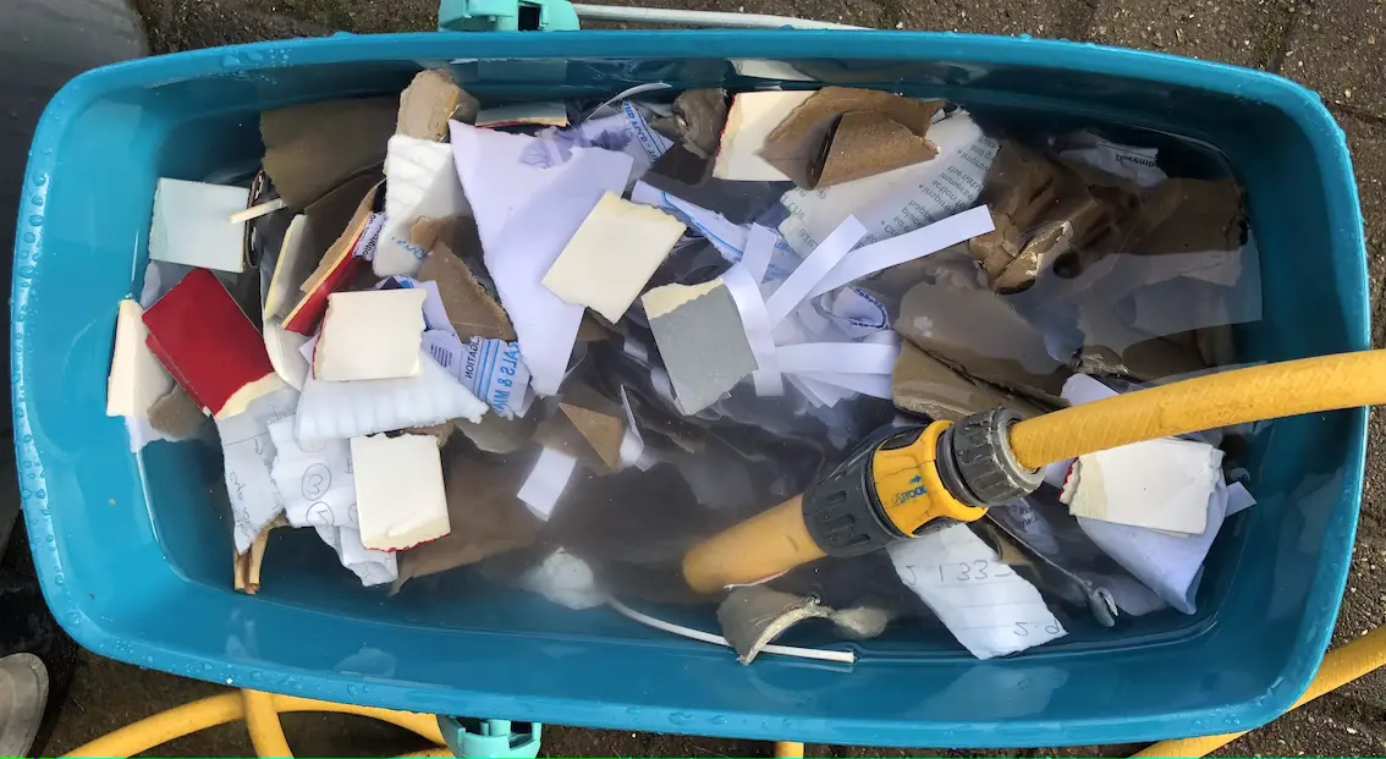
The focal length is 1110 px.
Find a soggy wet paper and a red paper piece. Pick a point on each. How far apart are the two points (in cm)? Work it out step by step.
Soggy wet paper: at (898, 190), depth ≈ 49.9 cm
Red paper piece: at (208, 344), depth ≈ 49.8 cm
Gap in the image plane ≈ 31.6 cm
Depth gap = 49.9 - 49.8 = 0.1 cm
Total distance = √(gap in the image plane² + depth gap²) = √(31.6² + 0.1²) = 31.6 cm
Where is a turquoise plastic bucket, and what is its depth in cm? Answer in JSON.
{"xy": [604, 663], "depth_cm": 49.3}
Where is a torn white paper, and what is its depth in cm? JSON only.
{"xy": [533, 232], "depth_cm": 49.8}
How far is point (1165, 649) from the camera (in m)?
0.486
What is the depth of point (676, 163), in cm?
50.8
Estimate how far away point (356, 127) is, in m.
0.488
